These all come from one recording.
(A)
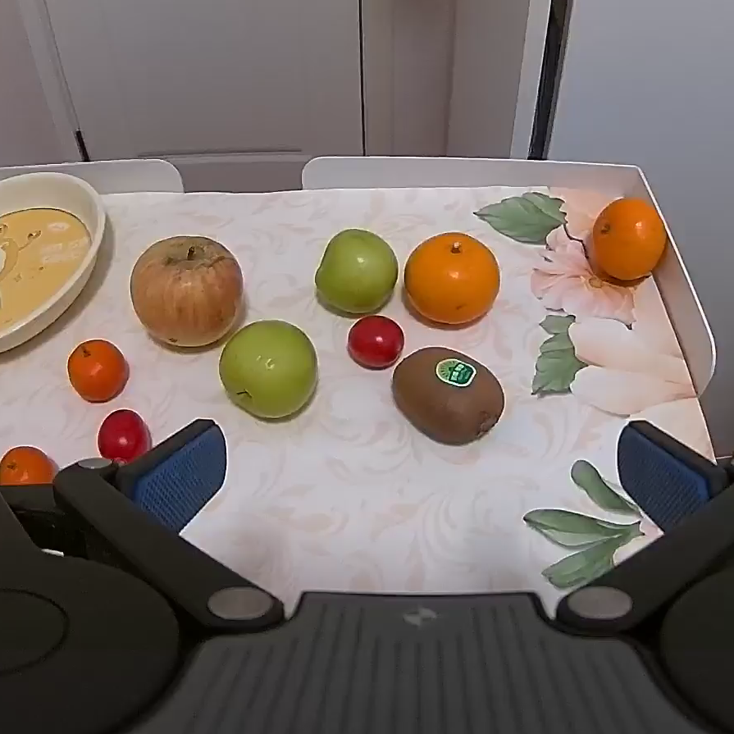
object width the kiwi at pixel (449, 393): 0.06 metres.
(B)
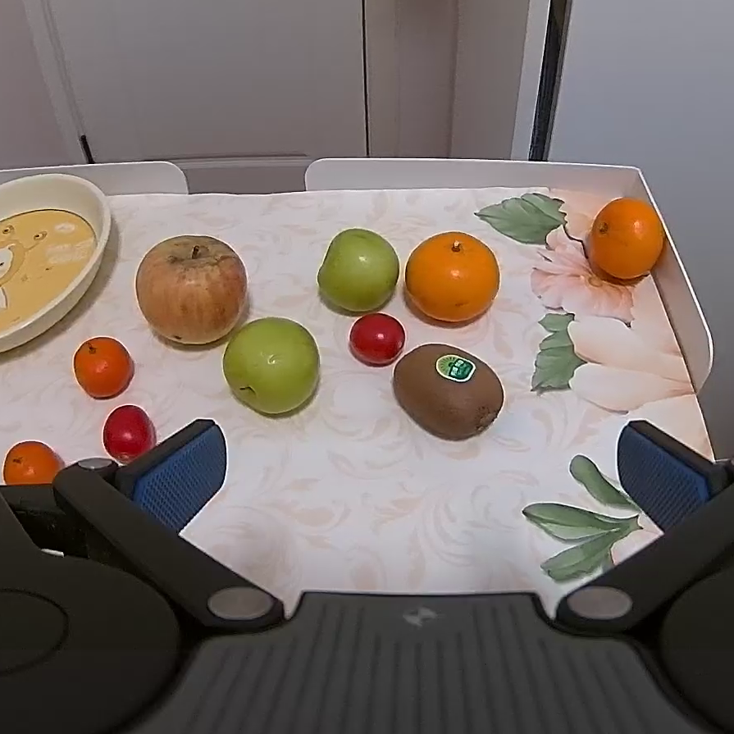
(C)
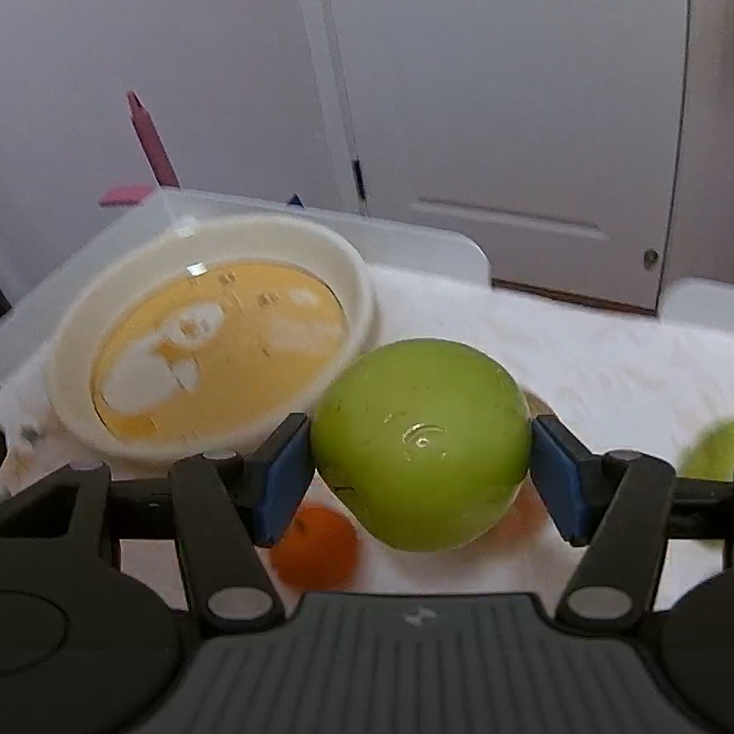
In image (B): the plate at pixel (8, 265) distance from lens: 0.43 metres.
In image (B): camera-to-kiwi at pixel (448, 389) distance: 0.33 metres.
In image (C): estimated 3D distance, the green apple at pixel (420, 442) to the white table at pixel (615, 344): 0.23 metres.
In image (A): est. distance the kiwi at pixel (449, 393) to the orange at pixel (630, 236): 0.18 metres.
